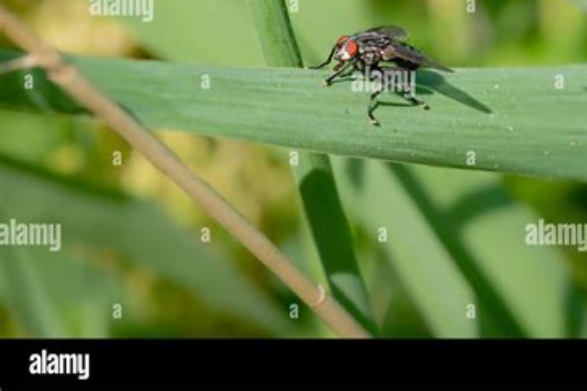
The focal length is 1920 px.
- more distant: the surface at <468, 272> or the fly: The surface at <468, 272>.
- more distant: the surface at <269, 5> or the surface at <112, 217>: The surface at <112, 217>.
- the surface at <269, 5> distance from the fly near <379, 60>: 1.8cm.
